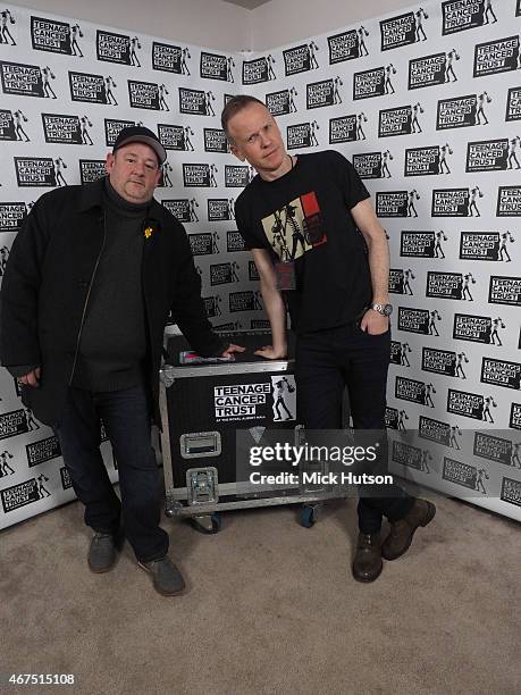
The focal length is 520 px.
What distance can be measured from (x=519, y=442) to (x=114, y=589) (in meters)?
1.66

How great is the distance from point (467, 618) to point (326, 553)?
535 mm

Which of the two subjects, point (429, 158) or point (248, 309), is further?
point (248, 309)

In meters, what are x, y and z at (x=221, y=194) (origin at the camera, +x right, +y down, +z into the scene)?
(-0.20, -0.81, 2.76)

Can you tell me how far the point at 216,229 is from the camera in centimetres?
276

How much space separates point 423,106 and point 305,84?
2.12 feet

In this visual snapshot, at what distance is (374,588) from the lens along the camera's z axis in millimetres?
1823

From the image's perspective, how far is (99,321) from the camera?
167cm

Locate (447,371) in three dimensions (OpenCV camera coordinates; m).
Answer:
(0.82, 0.11, 2.27)

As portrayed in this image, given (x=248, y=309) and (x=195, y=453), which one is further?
(x=248, y=309)

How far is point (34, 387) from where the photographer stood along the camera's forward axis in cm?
175

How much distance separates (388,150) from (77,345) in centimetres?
153

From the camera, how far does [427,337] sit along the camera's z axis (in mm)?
2295

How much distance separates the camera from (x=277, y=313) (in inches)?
80.4

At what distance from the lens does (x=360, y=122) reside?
7.62 feet

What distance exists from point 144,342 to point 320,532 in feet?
3.54

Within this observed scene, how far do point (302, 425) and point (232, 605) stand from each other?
0.71 metres

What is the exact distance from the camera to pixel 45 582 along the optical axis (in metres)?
1.90

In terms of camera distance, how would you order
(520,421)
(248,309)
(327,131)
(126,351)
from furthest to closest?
(248,309)
(327,131)
(520,421)
(126,351)

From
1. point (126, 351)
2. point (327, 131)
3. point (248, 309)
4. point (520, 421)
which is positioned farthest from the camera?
point (248, 309)

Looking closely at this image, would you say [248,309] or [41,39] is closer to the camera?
[41,39]

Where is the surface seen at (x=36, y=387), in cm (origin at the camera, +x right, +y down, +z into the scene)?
(-75, 13, 174)

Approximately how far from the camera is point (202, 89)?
2574 millimetres
